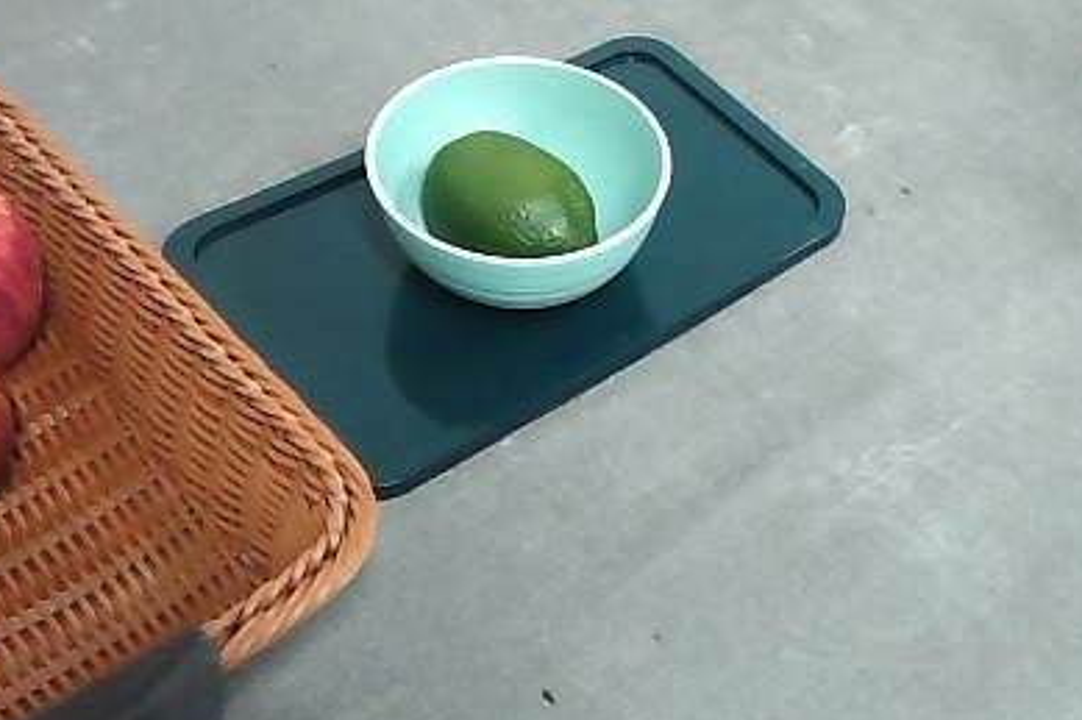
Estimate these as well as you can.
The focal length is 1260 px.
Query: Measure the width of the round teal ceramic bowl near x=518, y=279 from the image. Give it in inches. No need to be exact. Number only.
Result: 5
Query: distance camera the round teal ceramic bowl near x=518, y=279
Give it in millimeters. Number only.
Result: 482
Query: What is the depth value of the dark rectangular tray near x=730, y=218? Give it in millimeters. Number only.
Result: 568
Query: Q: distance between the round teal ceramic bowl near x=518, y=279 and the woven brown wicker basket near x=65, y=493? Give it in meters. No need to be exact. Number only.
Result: 0.17
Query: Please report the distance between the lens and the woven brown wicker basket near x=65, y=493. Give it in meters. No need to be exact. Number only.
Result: 0.44
